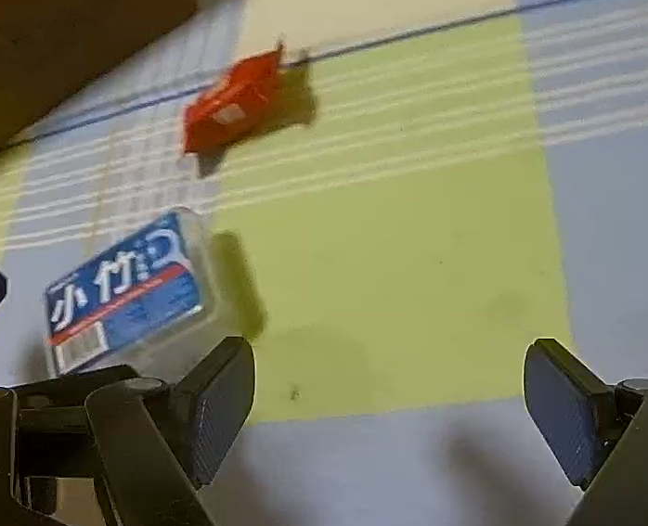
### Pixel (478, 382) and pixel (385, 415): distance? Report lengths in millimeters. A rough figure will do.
35 mm

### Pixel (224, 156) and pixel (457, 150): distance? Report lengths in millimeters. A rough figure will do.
115 mm

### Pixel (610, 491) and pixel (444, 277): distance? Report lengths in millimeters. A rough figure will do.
192 mm

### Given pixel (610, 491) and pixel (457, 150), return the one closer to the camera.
pixel (610, 491)

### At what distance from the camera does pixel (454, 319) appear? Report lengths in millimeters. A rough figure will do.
250 mm

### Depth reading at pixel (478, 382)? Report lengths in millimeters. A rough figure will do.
237 mm

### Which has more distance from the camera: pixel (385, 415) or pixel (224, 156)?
pixel (224, 156)

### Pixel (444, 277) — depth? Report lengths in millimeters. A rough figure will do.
258 mm

